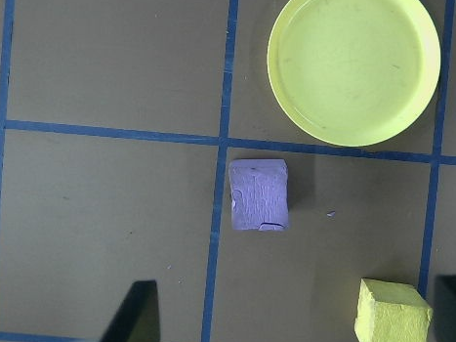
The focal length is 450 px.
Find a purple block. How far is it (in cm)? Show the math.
Location: (259, 194)
Endpoints: (258, 159), (258, 230)
Size in pixels = 230 - 159 = 71 px
Physical size ≈ 7.5 cm
Distance = focal length · physical size / size in pixels = 450 · 7.5 / 71 = 47.5 cm
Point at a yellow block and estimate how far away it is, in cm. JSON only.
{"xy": [392, 316], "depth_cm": 45.0}
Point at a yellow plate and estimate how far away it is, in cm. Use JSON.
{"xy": [354, 61], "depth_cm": 49.9}
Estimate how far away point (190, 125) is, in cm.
50.1
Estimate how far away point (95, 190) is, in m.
0.503
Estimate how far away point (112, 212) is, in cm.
50.4
